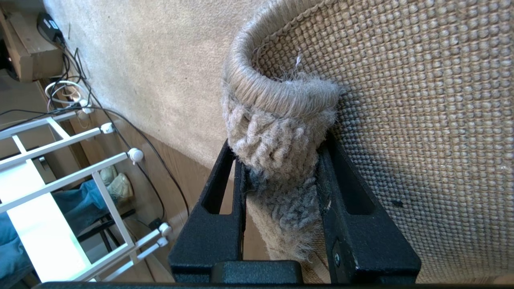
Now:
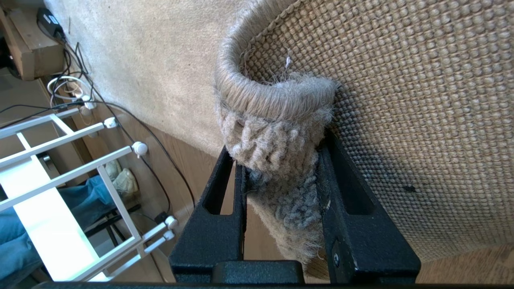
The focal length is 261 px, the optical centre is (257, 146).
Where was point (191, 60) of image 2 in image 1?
[188, 74]
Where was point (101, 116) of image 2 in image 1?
[98, 121]
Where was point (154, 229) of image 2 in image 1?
[148, 236]
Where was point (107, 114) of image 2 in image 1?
[104, 119]
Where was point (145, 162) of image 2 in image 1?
[141, 169]
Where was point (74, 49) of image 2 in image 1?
[73, 54]
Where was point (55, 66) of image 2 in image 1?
[54, 70]
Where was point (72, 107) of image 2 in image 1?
[70, 111]
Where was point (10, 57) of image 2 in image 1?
[9, 59]
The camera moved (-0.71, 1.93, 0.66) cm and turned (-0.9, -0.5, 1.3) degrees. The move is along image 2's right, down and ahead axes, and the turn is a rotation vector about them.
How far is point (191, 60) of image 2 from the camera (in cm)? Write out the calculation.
Same point in image 1: (188, 74)
Lens distortion: small
With the camera's turn undone = (188, 74) rotated by (0.9, 0.5, -1.3) degrees = (188, 71)
Parallax in y = 71 − 60 = 11 px
Pixels from centre = 71 − 146 = -75 px
Depth = (focal length × move down − pixels from centre × move ahead) / parallax = (261 × 1.93 − (-75) × 0.66) / 11 = (503.73 − (-49.5)) / 11 = 553.23 / 11 = 50.3 cm
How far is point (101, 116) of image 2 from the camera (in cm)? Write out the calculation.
Same point in image 1: (98, 121)
Lens distortion: small
With the camera's turn undone = (98, 121) rotated by (0.9, 0.5, -1.3) degrees = (100, 121)
Parallax in y = 121 − 116 = 5 px, too small to triangulate
Estimated depth ≈ 124.2 cm
